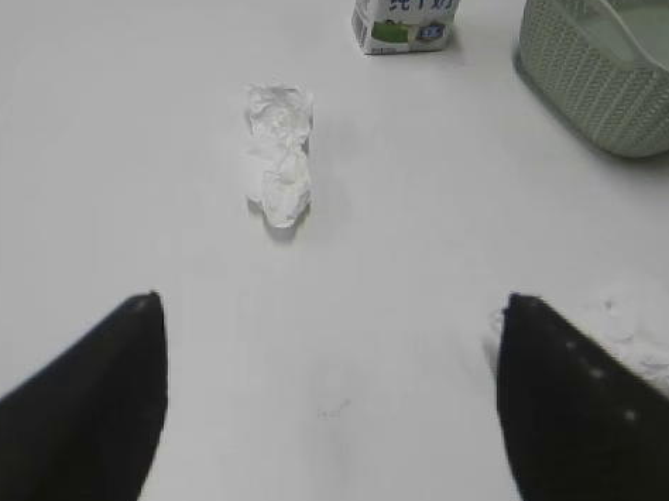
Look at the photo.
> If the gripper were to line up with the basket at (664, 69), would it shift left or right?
right
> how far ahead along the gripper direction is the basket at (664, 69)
around 28.2 centimeters
